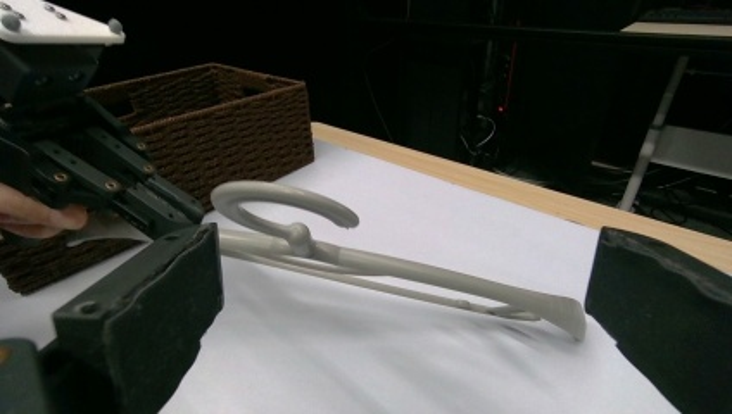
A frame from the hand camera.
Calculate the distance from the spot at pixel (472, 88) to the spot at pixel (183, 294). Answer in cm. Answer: Straight-line distance, the spot at pixel (472, 88) to the spot at pixel (183, 294): 177.7 centimeters.
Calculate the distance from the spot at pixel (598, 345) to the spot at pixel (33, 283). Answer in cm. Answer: Straight-line distance, the spot at pixel (598, 345) to the spot at pixel (33, 283): 52.3 centimeters.
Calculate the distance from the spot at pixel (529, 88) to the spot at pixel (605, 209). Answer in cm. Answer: Straight-line distance, the spot at pixel (529, 88) to the spot at pixel (605, 209): 123.6 centimeters.
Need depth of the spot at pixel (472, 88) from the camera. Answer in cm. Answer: The picture puts the spot at pixel (472, 88) at a depth of 168.4 centimeters.
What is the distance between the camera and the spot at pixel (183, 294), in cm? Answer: The range from the camera to the spot at pixel (183, 294) is 7.5 centimeters.
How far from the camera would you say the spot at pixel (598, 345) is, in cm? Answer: The distance between the lens and the spot at pixel (598, 345) is 28.7 centimeters.
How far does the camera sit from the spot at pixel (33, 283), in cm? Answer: The spot at pixel (33, 283) has a depth from the camera of 37.6 centimeters.
